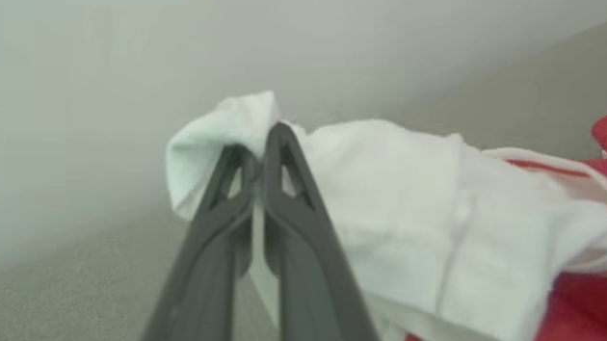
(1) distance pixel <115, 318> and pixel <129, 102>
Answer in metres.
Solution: 0.266
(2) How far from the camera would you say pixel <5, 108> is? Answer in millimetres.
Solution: 428
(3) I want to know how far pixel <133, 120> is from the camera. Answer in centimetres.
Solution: 49.6
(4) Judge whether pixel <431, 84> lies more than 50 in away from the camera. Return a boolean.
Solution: False
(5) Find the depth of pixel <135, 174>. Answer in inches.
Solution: 20.6
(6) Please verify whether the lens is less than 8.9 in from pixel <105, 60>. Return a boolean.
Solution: False
